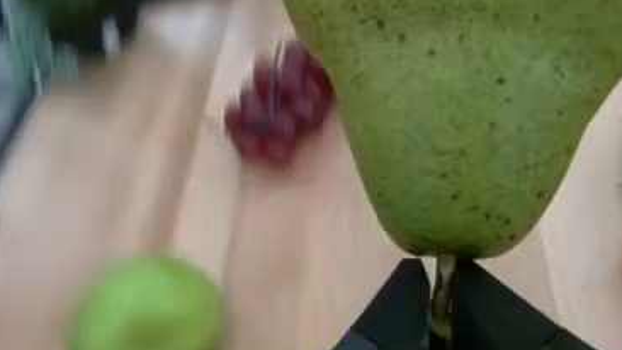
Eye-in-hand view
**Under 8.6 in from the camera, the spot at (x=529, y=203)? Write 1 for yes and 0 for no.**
1

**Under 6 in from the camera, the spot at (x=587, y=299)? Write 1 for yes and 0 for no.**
0

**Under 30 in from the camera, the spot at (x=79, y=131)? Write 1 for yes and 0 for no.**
1

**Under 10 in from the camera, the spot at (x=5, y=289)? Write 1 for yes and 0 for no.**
0

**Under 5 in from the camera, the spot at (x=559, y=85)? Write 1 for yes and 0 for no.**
1

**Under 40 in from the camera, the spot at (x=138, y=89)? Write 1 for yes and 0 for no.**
1

